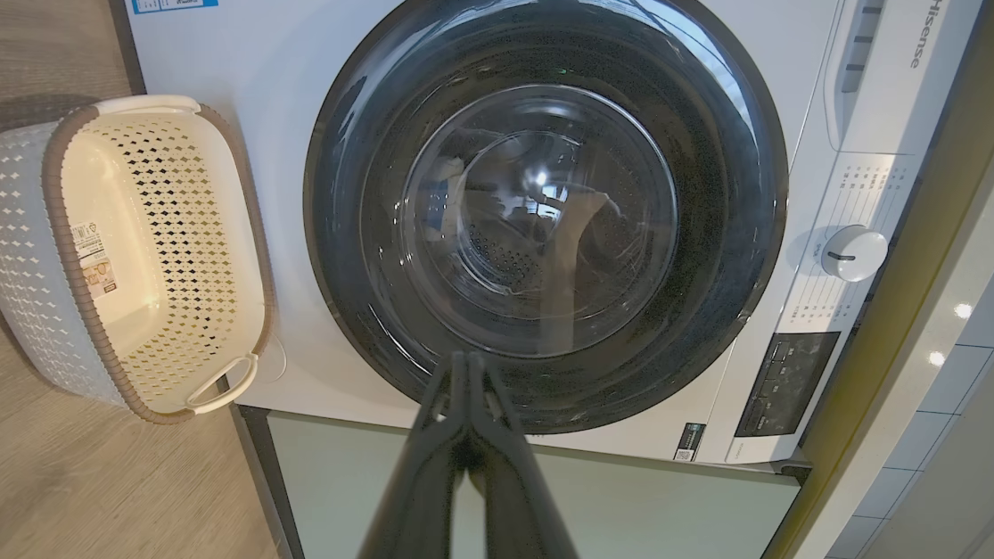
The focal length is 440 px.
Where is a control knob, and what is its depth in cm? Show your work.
Pixel: (853, 252)
Endpoints: (826, 241), (880, 265)
Apparent size = sqrt((880 - 826)^2 + (265 - 241)^2) = 59 px
Physical size: about 5.6 cm
Depth = focal length * physical size / apparent size = 440 * 5.6 / 59 = 41.8 cm
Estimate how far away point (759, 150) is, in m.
0.364
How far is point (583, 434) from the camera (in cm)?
55.6
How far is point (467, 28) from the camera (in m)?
0.374
